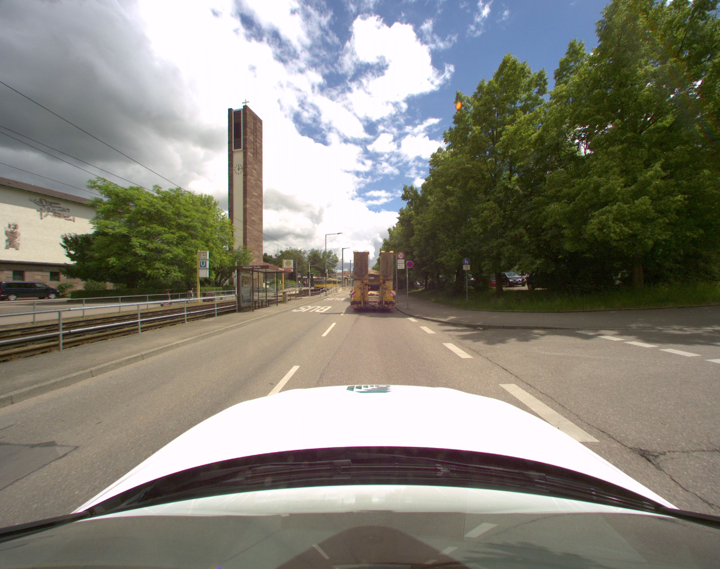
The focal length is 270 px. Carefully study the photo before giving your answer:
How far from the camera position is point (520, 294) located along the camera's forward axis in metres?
16.5

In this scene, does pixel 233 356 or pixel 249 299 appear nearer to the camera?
pixel 233 356

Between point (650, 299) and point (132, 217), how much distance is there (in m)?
32.0

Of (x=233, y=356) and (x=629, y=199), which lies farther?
(x=629, y=199)

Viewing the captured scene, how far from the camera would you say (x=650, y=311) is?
29.8 ft

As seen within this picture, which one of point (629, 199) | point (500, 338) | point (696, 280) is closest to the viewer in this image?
point (500, 338)

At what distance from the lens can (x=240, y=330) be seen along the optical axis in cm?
921

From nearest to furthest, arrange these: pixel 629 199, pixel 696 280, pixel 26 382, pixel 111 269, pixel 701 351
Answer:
pixel 26 382
pixel 701 351
pixel 629 199
pixel 696 280
pixel 111 269

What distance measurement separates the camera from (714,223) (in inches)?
366

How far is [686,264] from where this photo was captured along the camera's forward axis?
39.2ft

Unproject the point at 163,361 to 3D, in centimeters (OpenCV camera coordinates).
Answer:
(-410, 158, 548)

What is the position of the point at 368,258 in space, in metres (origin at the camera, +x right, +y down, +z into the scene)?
(0.17, -1.26, 14.34)

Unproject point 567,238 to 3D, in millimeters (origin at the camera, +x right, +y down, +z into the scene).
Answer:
(8270, -1788, 11021)

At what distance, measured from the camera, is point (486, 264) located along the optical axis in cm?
1368

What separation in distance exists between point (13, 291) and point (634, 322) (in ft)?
161

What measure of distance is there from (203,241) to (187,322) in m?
19.5

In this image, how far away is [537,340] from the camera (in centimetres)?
698

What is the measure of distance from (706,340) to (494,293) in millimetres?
13547

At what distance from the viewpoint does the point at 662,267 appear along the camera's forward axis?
41.1 ft

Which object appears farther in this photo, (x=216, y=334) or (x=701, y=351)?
(x=216, y=334)

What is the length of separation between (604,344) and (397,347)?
4.60 meters

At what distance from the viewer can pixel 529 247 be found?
1309 cm

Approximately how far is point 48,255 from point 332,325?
51346 millimetres
